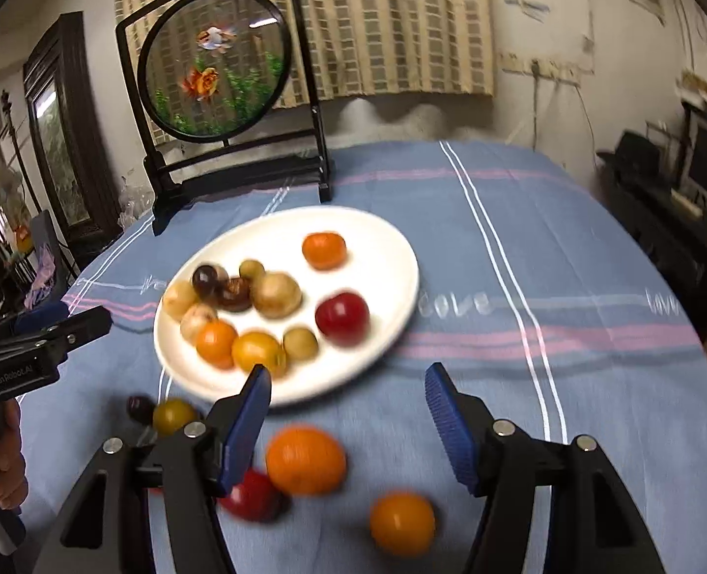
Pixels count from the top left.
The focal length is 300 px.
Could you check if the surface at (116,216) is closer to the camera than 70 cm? No.
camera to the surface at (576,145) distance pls 86.1 cm.
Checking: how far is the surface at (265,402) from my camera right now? 10.6 cm.
